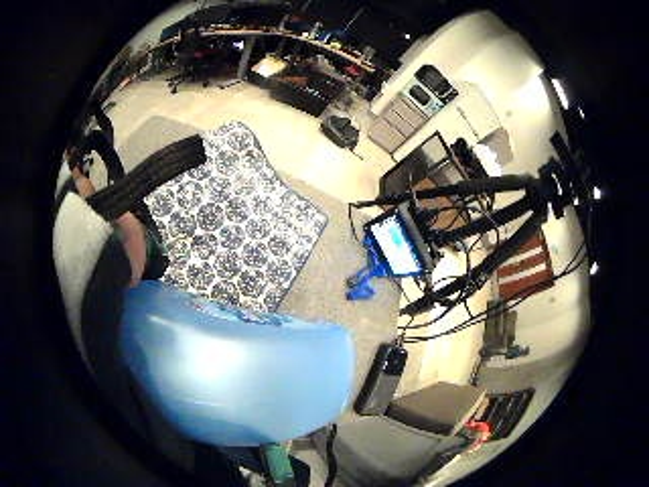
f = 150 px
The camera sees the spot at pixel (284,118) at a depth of 110 centimeters.
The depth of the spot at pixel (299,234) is 25 centimeters.
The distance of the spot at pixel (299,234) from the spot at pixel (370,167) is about 136 centimeters.
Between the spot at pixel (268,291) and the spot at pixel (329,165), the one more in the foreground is the spot at pixel (268,291).
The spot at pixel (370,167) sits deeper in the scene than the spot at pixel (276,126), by 34 centimeters.
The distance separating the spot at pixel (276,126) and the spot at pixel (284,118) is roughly 16 centimeters.
